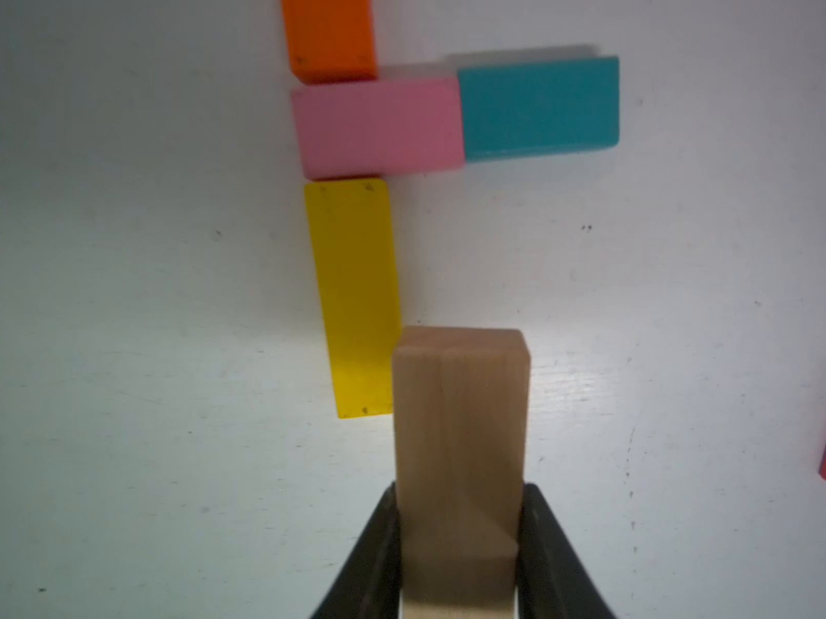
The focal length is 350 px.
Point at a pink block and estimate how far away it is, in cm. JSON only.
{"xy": [377, 125], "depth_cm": 12.4}
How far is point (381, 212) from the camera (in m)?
0.129
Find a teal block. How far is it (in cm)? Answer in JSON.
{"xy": [539, 107], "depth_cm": 12.5}
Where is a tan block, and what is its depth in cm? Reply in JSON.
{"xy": [459, 429], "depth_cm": 7.3}
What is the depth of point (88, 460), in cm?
15.6
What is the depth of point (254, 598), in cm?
17.9
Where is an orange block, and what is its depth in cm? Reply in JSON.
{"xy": [330, 39], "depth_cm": 11.9}
